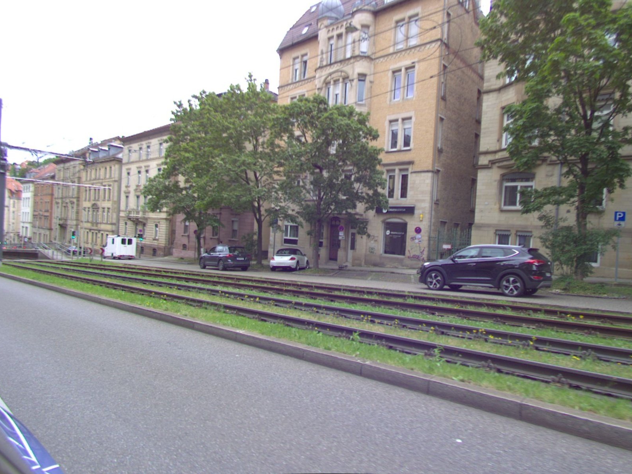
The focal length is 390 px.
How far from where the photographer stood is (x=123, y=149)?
63.8m

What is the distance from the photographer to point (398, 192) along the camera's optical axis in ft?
86.6

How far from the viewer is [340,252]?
29223 millimetres

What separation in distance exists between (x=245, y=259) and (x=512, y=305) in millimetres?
17712

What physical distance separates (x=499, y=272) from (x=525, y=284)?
0.83m

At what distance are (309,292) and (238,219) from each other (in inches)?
1137

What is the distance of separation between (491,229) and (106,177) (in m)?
61.2

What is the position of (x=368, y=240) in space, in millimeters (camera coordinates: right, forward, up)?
(3752, 27900, -244)

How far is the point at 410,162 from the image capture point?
84.3ft

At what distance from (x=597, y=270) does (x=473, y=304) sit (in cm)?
808

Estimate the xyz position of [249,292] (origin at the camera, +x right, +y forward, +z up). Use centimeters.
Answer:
(-177, 1067, -145)

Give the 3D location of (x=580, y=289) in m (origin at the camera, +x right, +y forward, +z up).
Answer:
(9.30, 13.46, -1.80)

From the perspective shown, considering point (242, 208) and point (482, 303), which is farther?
point (242, 208)

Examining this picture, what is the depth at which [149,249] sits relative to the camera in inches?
2068

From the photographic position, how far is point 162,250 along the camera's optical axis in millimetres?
49773

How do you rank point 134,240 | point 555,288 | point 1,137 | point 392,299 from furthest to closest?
point 134,240 > point 1,137 > point 555,288 > point 392,299

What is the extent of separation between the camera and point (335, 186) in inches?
843

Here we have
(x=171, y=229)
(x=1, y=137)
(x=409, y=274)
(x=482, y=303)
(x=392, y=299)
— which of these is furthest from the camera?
(x=171, y=229)

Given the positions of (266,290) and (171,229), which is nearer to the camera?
(266,290)

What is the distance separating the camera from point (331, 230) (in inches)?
1204

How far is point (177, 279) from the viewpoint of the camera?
648 inches

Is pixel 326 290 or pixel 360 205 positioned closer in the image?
pixel 326 290

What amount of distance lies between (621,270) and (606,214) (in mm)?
2641
